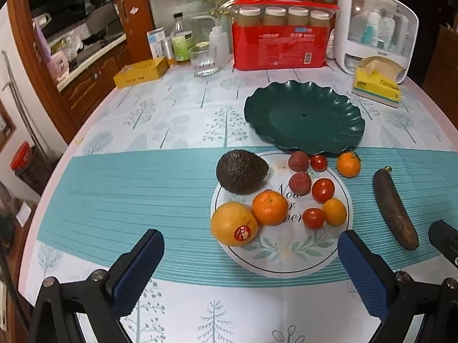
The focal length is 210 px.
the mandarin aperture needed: 1.8 inches
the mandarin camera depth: 9.8 inches
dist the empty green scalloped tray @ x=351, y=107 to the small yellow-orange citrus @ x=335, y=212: 10.6 inches
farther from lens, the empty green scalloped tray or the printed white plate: The empty green scalloped tray
